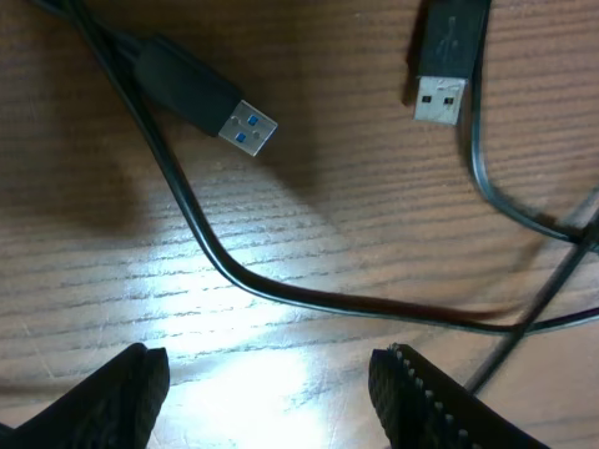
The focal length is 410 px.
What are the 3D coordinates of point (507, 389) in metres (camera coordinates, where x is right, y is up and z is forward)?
(0.092, -0.074, 0.186)

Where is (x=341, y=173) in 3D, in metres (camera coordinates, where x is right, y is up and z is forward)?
(0.013, 0.016, 0.129)

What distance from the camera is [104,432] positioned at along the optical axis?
6.7 centimetres

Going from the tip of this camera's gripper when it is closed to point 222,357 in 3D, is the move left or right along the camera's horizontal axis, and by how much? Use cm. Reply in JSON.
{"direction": "left", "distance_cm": 1.9}

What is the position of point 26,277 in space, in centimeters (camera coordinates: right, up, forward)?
(-8.0, -1.6, 11.3)

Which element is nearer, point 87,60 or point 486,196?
point 87,60

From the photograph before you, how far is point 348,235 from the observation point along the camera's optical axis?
0.14 metres

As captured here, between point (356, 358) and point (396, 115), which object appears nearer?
point (396, 115)

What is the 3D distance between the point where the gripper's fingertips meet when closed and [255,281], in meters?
0.04

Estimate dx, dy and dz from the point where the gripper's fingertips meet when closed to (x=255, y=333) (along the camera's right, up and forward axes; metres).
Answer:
(-0.008, -0.004, 0.046)

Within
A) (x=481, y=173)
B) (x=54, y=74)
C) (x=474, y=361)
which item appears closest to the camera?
(x=54, y=74)

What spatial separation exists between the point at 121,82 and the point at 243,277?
68 mm

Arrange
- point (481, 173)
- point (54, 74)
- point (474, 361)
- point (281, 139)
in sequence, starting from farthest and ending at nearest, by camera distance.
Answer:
point (474, 361) > point (481, 173) > point (281, 139) > point (54, 74)

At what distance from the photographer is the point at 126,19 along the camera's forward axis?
0.10 m

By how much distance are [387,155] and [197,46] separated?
0.216 ft

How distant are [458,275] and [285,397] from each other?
0.08 metres

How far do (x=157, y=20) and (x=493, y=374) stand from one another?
0.611 ft

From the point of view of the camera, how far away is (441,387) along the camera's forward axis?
74mm

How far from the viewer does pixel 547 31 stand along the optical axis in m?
0.13

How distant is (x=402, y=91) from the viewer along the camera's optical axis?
0.413 ft

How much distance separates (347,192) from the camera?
0.13 metres

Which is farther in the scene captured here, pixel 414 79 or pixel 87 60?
pixel 414 79

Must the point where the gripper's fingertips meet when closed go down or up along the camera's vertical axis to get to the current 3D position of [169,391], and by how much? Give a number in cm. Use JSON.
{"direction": "down", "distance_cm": 2.5}

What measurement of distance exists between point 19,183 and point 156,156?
1.48 inches

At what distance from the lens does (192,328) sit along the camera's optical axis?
13.4 centimetres

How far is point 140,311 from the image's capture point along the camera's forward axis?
0.13 metres

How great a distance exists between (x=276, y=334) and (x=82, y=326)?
64 mm
